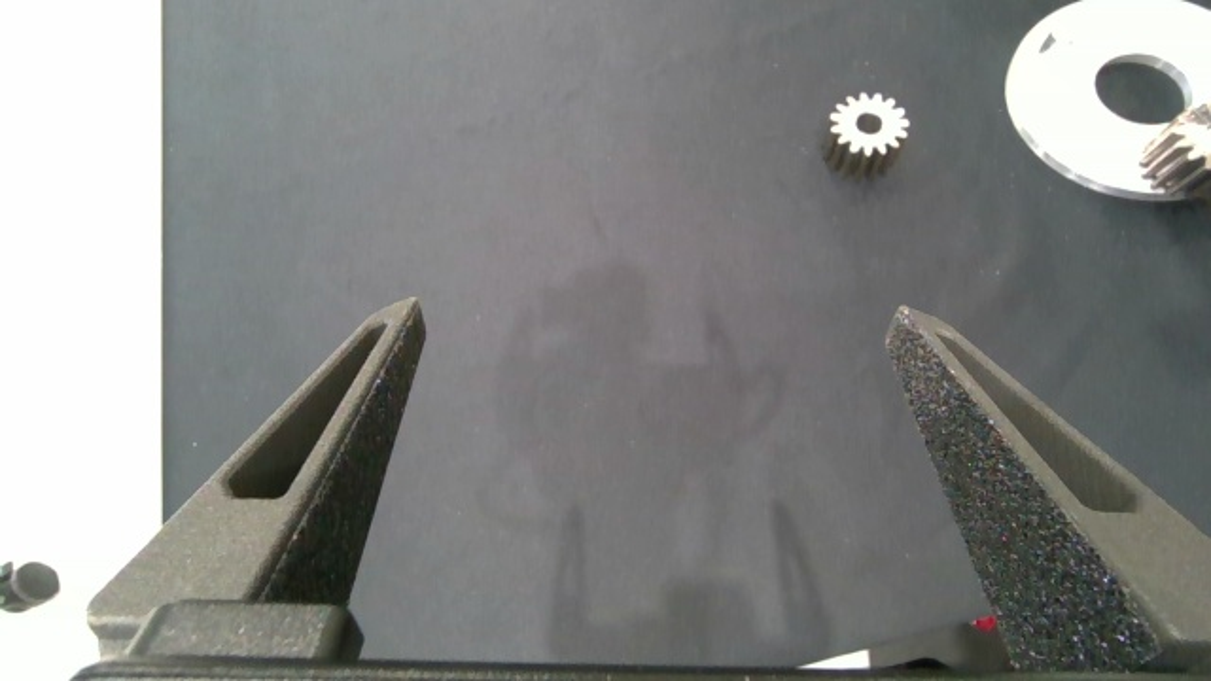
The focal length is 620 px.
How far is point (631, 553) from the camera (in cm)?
31.0
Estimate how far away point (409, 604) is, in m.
0.313
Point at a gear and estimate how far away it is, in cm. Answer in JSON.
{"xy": [867, 131], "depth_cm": 34.9}
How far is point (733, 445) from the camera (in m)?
0.321
